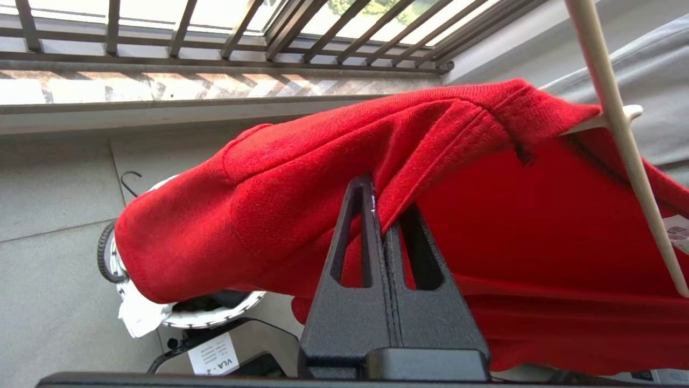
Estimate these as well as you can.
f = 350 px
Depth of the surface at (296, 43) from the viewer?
105.6 cm

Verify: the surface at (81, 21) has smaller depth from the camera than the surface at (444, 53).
Yes

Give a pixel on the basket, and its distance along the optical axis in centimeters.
(215, 314), 83.9 cm

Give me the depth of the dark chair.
Not in view

